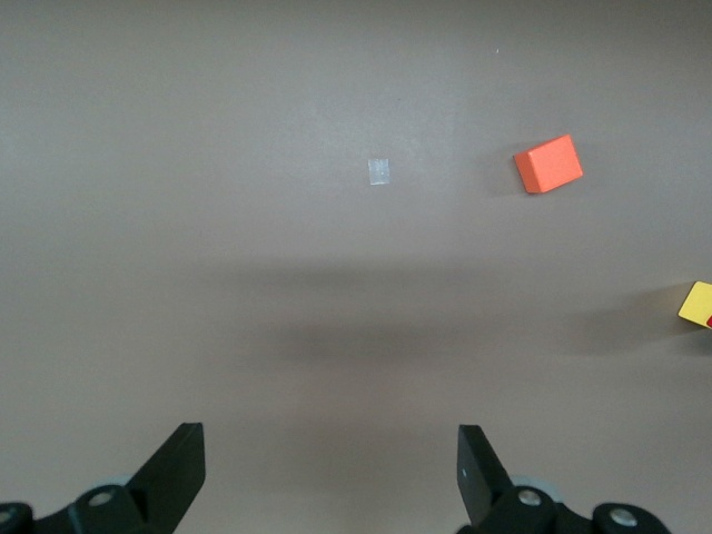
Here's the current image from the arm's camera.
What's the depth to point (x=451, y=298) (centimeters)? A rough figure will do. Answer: 55
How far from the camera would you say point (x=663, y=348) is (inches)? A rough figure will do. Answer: 22
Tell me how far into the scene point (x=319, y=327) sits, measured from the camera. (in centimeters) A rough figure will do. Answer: 56
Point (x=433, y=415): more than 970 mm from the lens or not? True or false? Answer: False
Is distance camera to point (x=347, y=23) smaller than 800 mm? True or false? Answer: True
